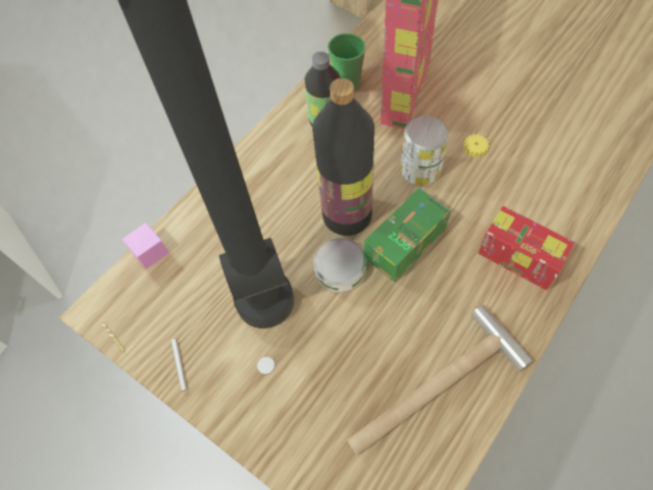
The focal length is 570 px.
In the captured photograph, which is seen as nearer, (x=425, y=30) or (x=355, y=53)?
(x=425, y=30)

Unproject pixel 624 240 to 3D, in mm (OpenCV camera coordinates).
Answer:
(926, -14, 1716)

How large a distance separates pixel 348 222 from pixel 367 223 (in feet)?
0.169

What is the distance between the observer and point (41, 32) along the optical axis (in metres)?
2.275

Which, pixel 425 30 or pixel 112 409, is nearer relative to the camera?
pixel 425 30

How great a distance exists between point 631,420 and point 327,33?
1684mm

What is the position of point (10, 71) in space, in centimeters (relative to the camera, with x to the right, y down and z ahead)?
(-115.6, -63.6, 218.0)

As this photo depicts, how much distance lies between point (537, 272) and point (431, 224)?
7.26 inches

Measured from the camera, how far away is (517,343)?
34.45 inches

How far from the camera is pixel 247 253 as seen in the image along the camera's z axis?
2.465 ft

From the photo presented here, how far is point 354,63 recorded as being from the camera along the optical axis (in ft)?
3.493

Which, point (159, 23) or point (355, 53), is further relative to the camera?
point (355, 53)

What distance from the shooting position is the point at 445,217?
0.927 meters

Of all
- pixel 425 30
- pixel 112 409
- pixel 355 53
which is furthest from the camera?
pixel 112 409

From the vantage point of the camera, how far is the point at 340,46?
3.620 feet

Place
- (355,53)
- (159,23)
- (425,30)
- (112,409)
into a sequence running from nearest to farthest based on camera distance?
(159,23) → (425,30) → (355,53) → (112,409)

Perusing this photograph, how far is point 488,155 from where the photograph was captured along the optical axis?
3.439ft

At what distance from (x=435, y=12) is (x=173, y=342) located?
0.738 meters

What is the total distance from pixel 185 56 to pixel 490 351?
1.961ft

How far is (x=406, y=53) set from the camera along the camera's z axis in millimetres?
923

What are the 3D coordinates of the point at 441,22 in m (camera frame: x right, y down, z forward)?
(0.249, -0.480, 1.221)

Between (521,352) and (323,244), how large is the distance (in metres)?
0.353

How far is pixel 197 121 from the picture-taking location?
0.571 metres
